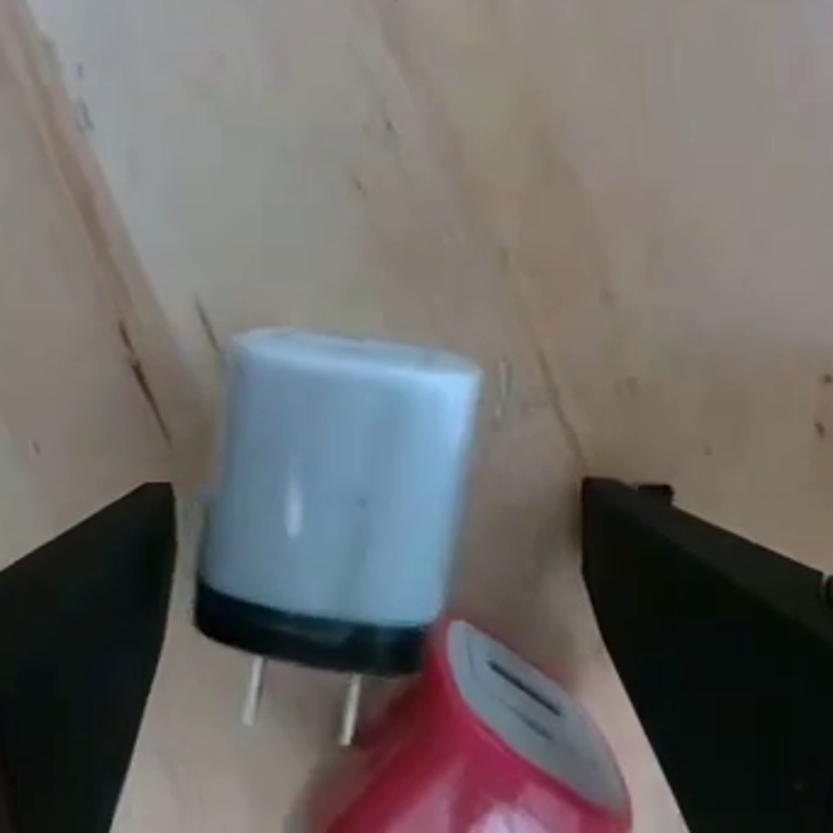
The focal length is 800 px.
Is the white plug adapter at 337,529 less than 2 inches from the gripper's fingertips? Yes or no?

Yes

